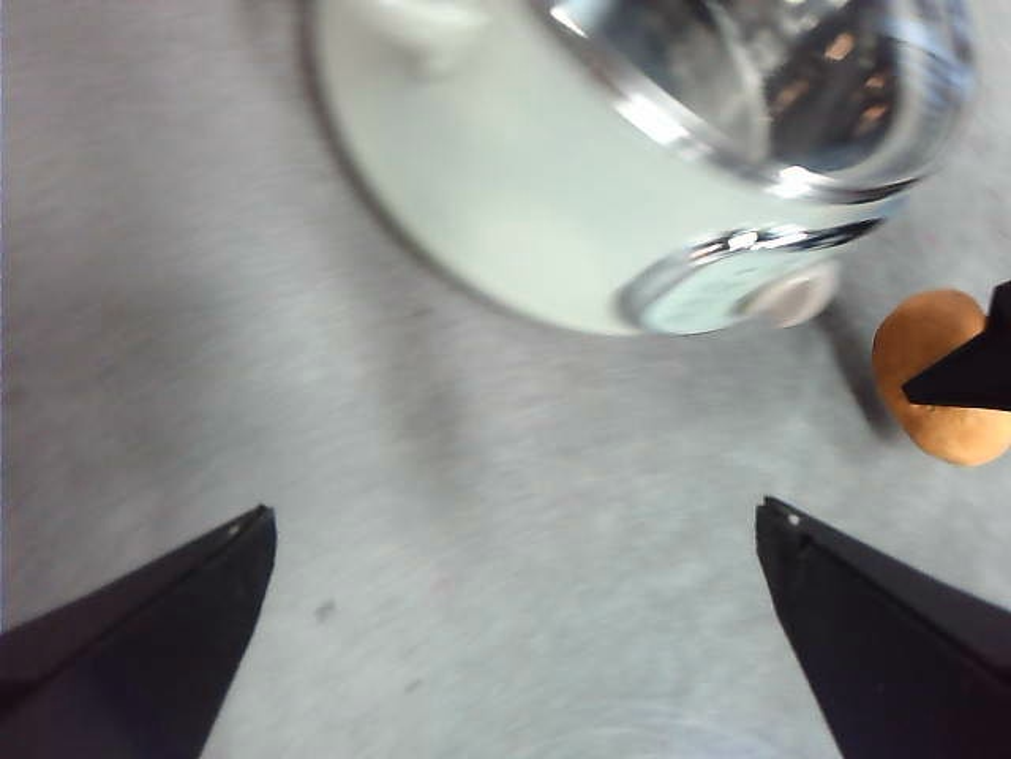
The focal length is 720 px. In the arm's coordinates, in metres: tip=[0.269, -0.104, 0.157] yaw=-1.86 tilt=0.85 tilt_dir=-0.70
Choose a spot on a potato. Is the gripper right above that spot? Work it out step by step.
Potato: pixel (917, 336)
Going straight down, the gripper lands at: (349, 605)
Gap right in the picture ~ 0.256 m
Gap up in the picture ~ 0.131 m
Picture right, in the arm's axes = (cos(yaw), sin(yaw)) = (cos(-1.86), sin(-1.86)) = (-0.285, -0.958)
Picture up, in the arm's axes = (-sin(yaw), cos(yaw)) = (0.958, -0.285)
Move = gap right * picture right + gap up * picture up = 0.256 * (-0.285, -0.958) + 0.131 * (0.958, -0.285) = (0.053, -0.283) m
Goal = tip + move = (0.269, -0.104) + (0.053, -0.283) = (0.322, -0.387) m
Length of the move = sqrt(0.053**2 + (-0.283)**2) = 0.288 m
Lined up (within 0.02 m)? 0.288 >= 0.02, so no
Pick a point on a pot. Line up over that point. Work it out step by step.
Pot: pixel (522, 192)
Going straight down, the gripper lands at: (349, 605)
Gap right in the picture ~ 0.026 m
Gap up in the picture ~ 0.122 m
Picture right, in the arm's axes = (cos(yaw), sin(yaw)) = (cos(-1.86), sin(-1.86)) = (-0.285, -0.958)
Picture up, in the arm's axes = (-sin(yaw), cos(yaw)) = (0.958, -0.285)
Move = gap right * picture right + gap up * picture up = 0.026 * (-0.285, -0.958) + 0.122 * (0.958, -0.285) = (0.109, -0.060) m
Goal = tip + move = (0.269, -0.104) + (0.109, -0.060) = (0.378, -0.164) m
Length of the move = sqrt(0.109**2 + (-0.060)**2) = 0.124 m
Lined up already (within 0.02 m)? 0.124 >= 0.02, so no
